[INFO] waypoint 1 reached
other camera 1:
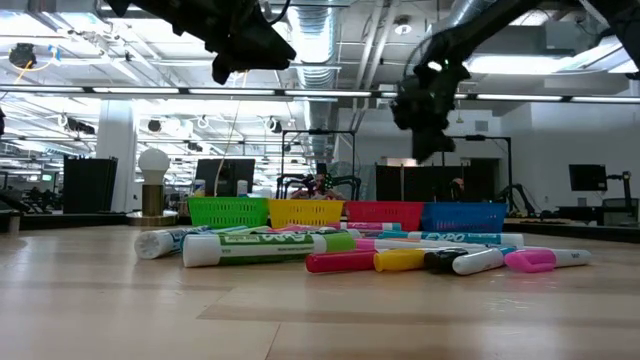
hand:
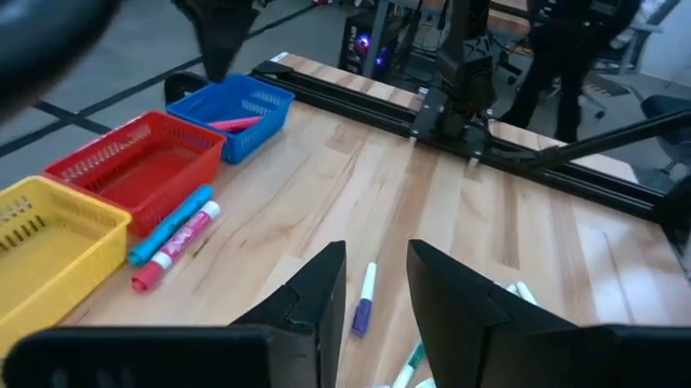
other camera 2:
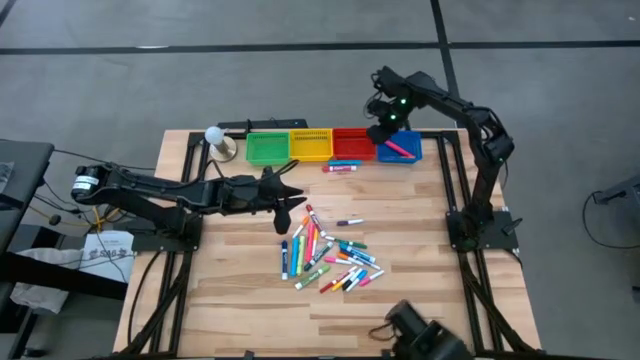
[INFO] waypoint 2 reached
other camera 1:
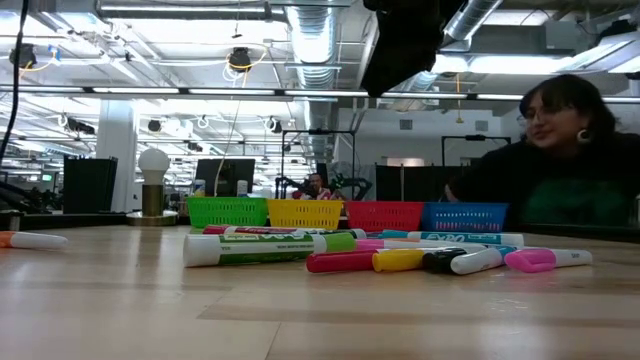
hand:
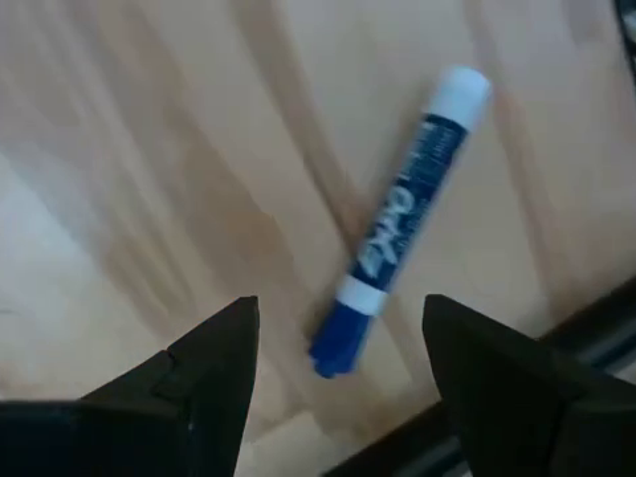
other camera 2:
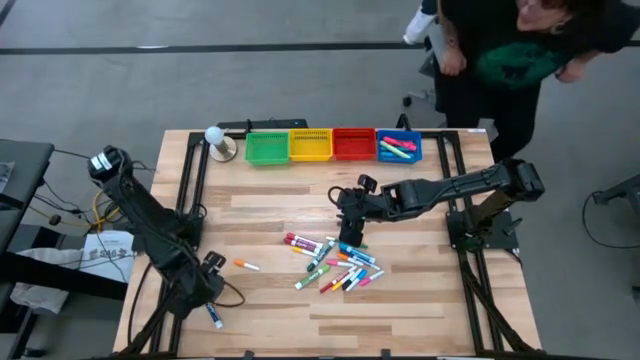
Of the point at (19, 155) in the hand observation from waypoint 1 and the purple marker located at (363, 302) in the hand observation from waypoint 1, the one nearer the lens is the purple marker located at (363, 302) in the hand observation from waypoint 1.
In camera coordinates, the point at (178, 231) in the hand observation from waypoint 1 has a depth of 363 mm.
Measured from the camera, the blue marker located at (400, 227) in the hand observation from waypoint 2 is 154 mm away.
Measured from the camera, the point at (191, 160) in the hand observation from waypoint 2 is 149 mm away.
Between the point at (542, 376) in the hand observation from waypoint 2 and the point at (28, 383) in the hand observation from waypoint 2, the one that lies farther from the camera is the point at (28, 383) in the hand observation from waypoint 2.
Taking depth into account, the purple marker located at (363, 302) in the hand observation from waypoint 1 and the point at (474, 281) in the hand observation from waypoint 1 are 282 mm apart.
